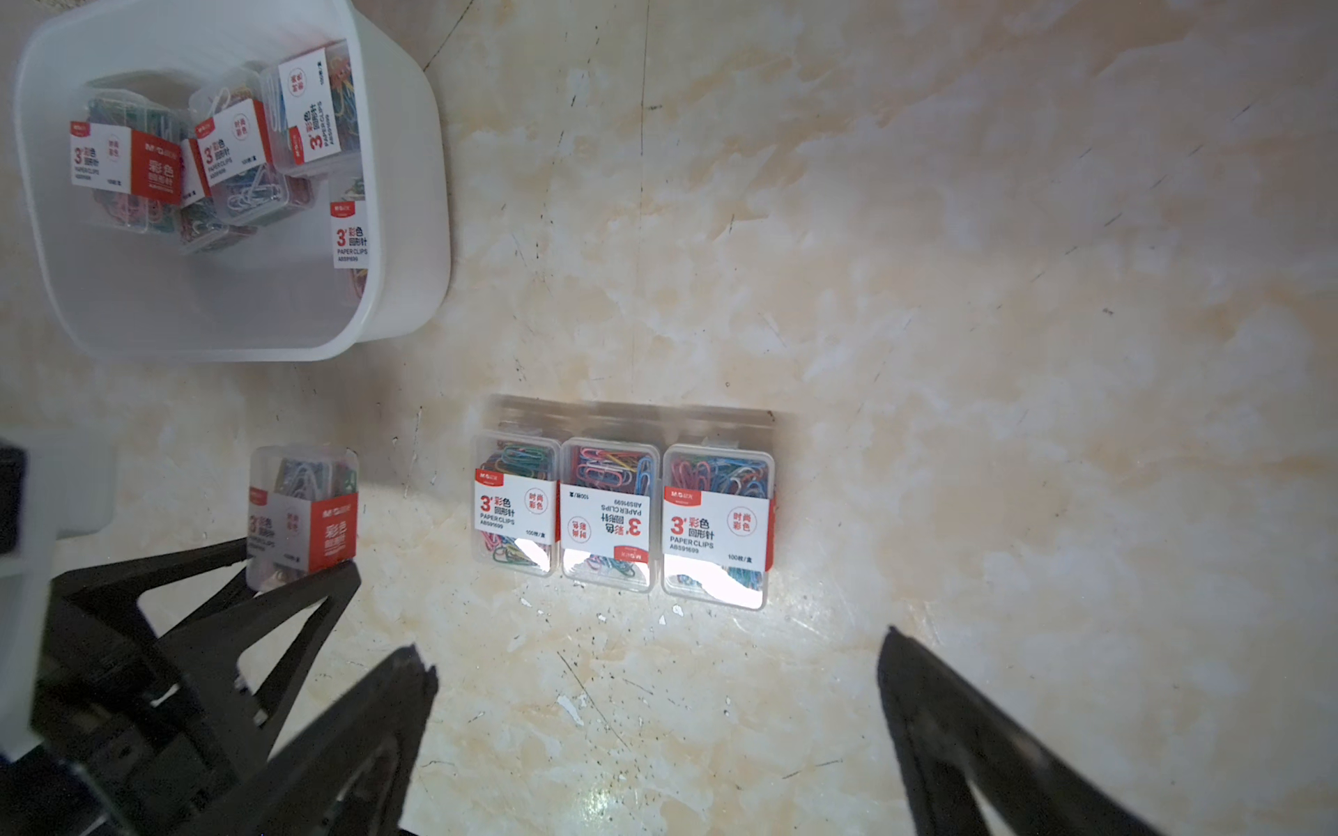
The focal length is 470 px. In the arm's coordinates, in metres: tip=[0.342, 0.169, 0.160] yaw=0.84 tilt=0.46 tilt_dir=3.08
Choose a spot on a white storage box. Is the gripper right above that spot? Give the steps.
White storage box: pixel (258, 300)
Going straight down, the gripper lands at: (736, 494)
Offset right in the picture ≈ -0.317 m
Offset up in the picture ≈ 0.090 m
Picture right, in the arm's axes = (cos(yaw), sin(yaw)) = (cos(0.84), sin(0.84)) = (0.667, 0.745)
Picture up, in the arm's axes = (-sin(yaw), cos(yaw)) = (-0.745, 0.667)
Move = offset right × picture right + offset up × picture up = -0.317 × (0.667, 0.745) + 0.090 × (-0.745, 0.667) = (-0.278, -0.176) m
Goal = tip + move = (0.342, 0.169) + (-0.278, -0.176) = (0.064, -0.007) m
Length of the move = √((-0.278)² + (-0.176)²) = 0.329 m
Lined up (within 0.02 m)? 0.329 ≥ 0.02, so no
